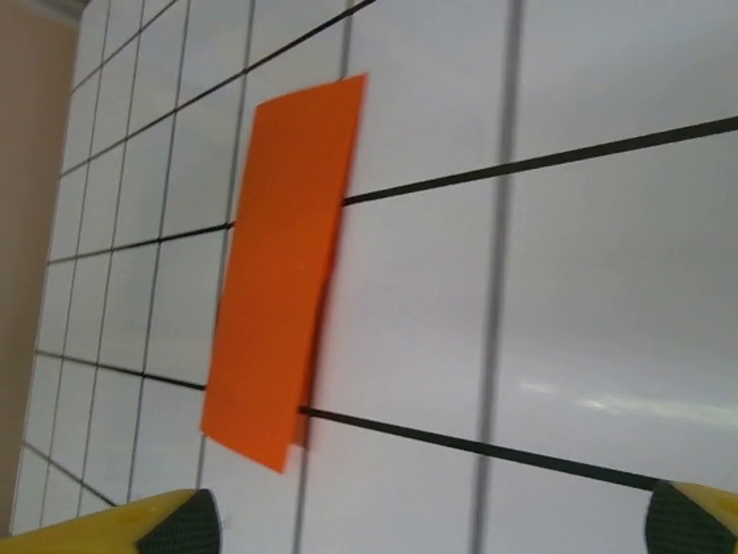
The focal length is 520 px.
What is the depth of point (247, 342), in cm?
28.6
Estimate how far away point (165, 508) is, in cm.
8.1
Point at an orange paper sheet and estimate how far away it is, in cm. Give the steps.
Location: (303, 131)
Edge pixels: (245, 456), (312, 88)
Size in the image = √((312 − 245)² + (456 − 88)²) = 374 px
Real size ≈ 19.6 cm
Distance from the camera = focal length × real size / size in the image = 520 × 19.6 / 374 = 27.3 cm
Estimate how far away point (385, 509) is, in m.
0.21
